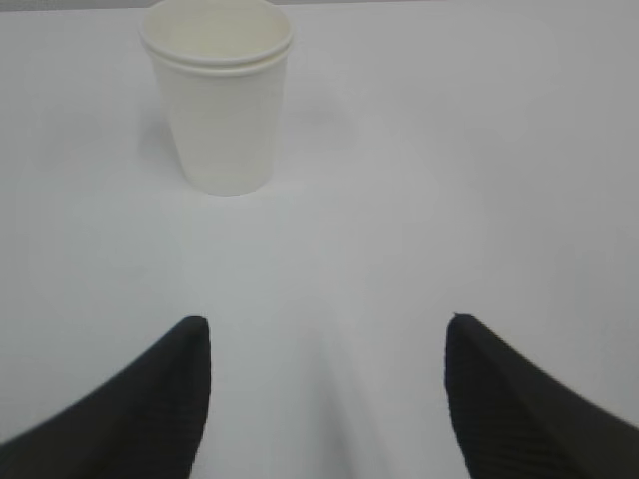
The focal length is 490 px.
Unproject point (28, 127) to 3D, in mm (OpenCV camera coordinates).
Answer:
(-179, -59, 305)

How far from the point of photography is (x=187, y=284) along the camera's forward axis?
0.753ft

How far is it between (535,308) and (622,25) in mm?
407

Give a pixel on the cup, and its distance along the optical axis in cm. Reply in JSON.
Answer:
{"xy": [221, 95], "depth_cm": 22.5}

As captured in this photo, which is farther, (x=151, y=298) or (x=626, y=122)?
(x=626, y=122)

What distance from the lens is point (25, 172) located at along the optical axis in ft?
0.903

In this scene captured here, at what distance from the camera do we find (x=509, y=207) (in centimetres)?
28.5

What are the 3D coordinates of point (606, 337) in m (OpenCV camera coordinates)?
(0.130, 0.052, 0.225)

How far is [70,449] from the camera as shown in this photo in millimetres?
67

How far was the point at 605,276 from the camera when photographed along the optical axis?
0.251 metres

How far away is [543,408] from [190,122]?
20.6 centimetres

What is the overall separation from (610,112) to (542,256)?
7.13 inches

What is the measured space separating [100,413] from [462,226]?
0.227 metres

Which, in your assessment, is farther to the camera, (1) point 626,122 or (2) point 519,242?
(1) point 626,122

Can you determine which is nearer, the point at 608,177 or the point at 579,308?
the point at 579,308

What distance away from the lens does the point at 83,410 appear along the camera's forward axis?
0.076 metres

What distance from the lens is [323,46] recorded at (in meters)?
0.415

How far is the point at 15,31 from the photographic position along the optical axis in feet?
1.278
